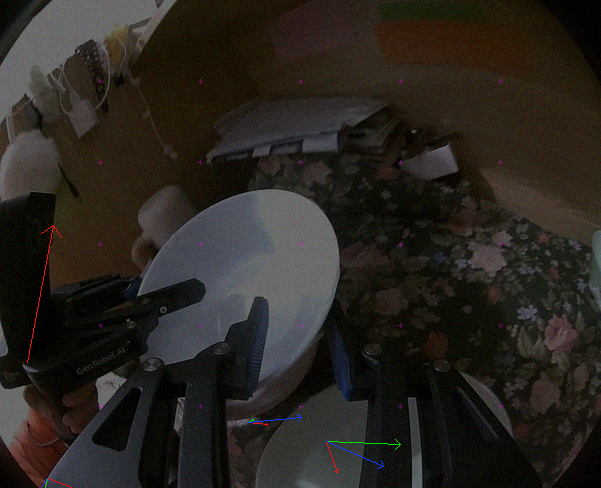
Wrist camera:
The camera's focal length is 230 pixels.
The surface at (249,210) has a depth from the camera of 0.171 m.
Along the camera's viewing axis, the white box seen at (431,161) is 0.224 m out.
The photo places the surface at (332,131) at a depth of 0.215 m.
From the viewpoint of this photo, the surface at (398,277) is 0.238 m away.
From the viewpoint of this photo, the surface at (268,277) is 0.160 m away.
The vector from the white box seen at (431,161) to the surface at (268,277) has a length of 0.226 m.
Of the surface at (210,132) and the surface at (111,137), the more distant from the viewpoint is the surface at (210,132).
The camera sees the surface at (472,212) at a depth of 0.222 m.
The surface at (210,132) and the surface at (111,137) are 0.171 m apart.
